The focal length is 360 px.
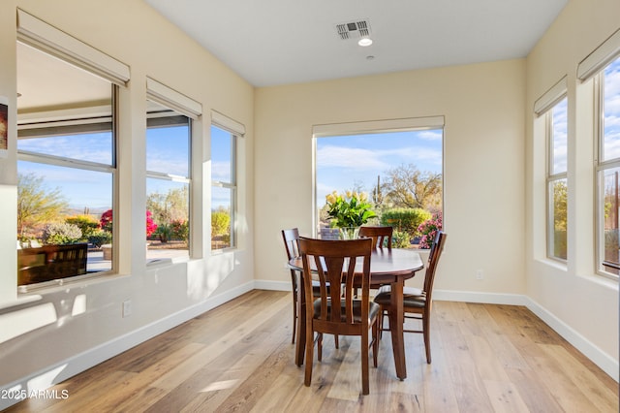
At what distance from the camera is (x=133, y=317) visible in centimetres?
293

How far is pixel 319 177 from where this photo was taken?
509 cm

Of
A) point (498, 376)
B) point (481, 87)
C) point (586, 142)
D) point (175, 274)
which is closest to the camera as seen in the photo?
point (498, 376)

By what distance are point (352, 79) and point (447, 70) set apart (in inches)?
47.3

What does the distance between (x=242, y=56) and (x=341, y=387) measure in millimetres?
3625

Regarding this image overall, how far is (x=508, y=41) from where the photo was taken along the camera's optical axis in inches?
149

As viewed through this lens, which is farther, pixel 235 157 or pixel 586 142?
pixel 235 157

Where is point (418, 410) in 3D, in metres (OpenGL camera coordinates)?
(0.61, -1.14, -2.00)

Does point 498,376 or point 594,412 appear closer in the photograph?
point 594,412

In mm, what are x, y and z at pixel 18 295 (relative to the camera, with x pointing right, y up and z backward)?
(-1777, -541, -2180)

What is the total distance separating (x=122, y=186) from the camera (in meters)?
2.95

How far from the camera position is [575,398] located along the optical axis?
212cm

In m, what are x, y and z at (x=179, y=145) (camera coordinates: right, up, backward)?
(-1.39, 0.64, -3.80)

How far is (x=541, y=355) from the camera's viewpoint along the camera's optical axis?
9.07 feet

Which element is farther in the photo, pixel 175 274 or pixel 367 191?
pixel 367 191

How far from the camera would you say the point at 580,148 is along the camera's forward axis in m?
2.95

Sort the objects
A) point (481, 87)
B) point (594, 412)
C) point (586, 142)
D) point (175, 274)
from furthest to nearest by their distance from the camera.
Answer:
1. point (481, 87)
2. point (175, 274)
3. point (586, 142)
4. point (594, 412)

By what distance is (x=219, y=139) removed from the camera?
4.53 metres

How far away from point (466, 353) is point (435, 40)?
306 cm

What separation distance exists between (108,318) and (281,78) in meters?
3.55

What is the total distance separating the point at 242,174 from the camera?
4.97 meters

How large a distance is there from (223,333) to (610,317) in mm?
2972

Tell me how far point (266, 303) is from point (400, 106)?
3.02 m
